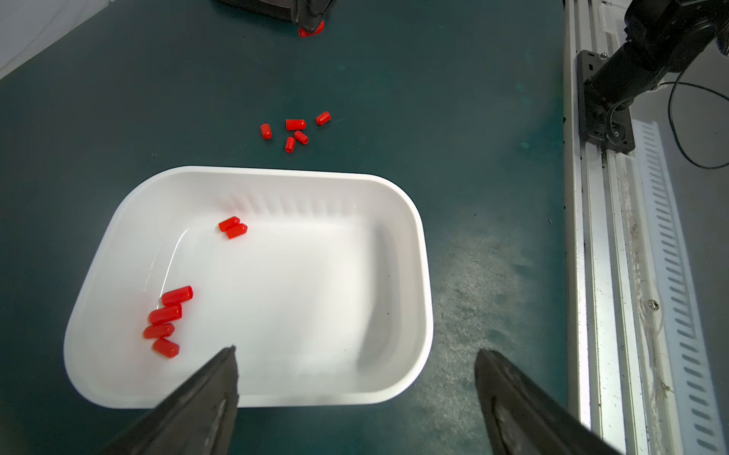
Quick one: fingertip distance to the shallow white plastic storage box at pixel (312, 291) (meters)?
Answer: about 0.158 m
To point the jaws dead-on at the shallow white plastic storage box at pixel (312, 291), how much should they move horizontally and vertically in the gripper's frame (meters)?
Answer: 0.047 m left, 0.079 m down
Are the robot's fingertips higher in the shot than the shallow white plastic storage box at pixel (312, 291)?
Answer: no
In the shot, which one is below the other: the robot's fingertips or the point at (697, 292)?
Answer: the robot's fingertips
